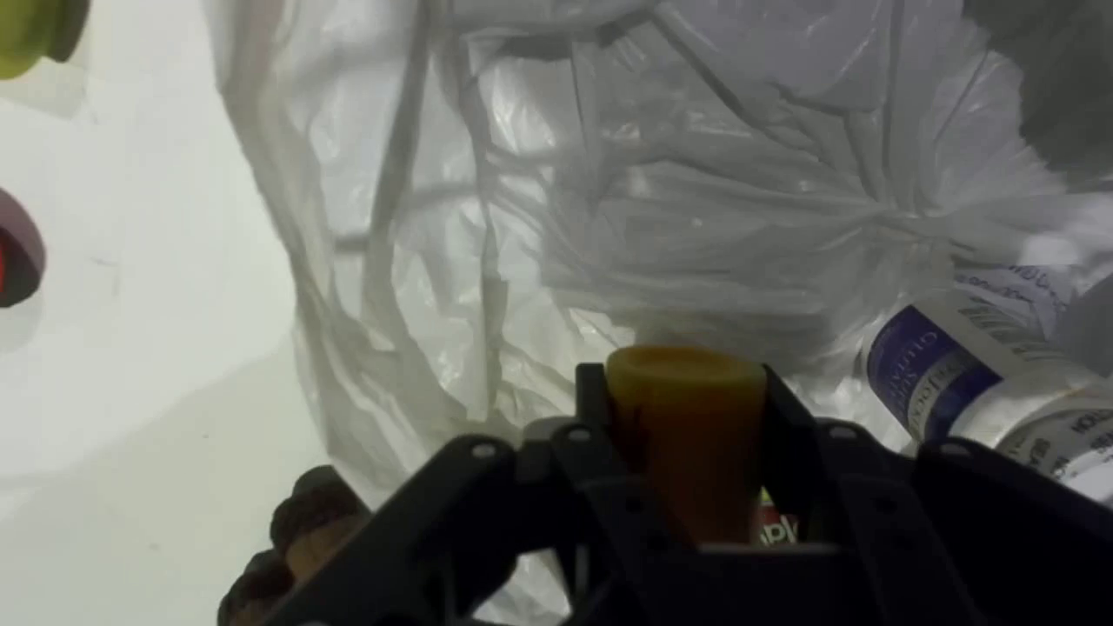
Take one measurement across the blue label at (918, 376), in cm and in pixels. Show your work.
Actual span ≈ 2.9 cm
Edges: (887, 408), (955, 340)
Apparent span = sqrt((955 - 887)^2 + (408 - 340)^2) = 96 px
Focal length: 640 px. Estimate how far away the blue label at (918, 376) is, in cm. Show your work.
Depth = focal length * actual span / apparent span = 640 * 2.9 / 96 = 19.3 cm
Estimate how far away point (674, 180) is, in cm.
19.9
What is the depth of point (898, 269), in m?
0.205
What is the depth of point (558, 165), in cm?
19.7
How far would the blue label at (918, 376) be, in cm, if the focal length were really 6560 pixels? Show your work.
Depth = focal length * actual span / apparent span = 6560 * 2.9 / 96 = 198.2 cm
